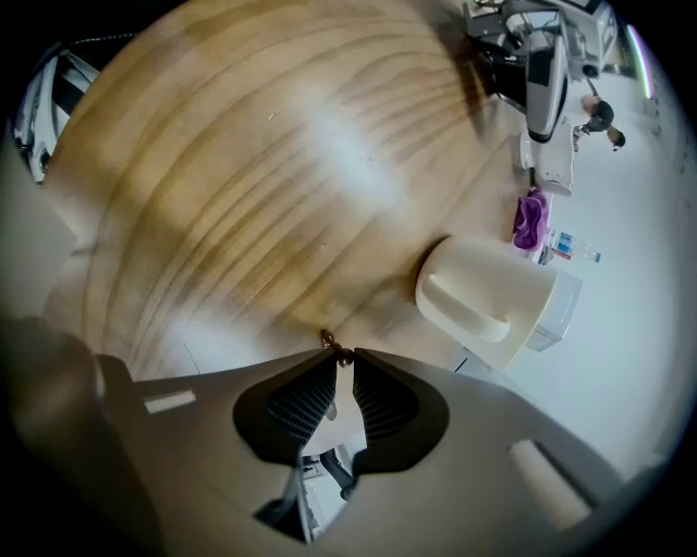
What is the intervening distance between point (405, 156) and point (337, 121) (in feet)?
0.157

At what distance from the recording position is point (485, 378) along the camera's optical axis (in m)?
0.617

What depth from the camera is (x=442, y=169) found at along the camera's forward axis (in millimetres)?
104

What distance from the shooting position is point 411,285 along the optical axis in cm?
14.0

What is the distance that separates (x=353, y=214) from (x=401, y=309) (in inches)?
3.93

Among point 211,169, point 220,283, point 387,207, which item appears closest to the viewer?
point 211,169

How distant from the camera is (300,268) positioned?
0.300 ft

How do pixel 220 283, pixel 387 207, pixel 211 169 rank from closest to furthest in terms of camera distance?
1. pixel 211 169
2. pixel 220 283
3. pixel 387 207

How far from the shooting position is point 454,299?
0.251ft

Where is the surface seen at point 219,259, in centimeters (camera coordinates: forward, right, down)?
(7.1, -6.5, -0.7)

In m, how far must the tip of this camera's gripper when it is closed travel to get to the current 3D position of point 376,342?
0.060

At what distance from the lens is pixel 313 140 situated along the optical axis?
66 mm

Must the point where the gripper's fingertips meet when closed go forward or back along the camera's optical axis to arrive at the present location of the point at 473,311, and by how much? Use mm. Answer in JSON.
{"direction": "back", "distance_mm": 40}

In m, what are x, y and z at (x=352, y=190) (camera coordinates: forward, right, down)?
(0.085, 0.002, -0.046)

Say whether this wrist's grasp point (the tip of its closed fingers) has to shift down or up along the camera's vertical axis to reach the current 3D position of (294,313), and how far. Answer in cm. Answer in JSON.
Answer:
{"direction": "up", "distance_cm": 2.7}

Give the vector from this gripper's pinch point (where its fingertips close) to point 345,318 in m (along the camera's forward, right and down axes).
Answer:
(0.016, 0.005, -0.019)

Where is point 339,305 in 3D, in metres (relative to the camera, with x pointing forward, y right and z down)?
(0.115, -0.006, 0.023)

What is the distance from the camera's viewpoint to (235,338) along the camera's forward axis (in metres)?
0.093

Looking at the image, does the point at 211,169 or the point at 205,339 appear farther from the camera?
the point at 205,339

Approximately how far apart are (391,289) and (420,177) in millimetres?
87

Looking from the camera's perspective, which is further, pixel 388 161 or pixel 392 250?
pixel 392 250

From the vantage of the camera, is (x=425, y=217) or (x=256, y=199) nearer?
(x=256, y=199)

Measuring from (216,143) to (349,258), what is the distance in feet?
0.308

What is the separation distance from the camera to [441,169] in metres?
0.103

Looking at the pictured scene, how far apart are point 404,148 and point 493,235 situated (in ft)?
0.653

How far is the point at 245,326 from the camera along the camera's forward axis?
3.68 inches

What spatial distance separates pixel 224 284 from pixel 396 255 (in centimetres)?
11.3
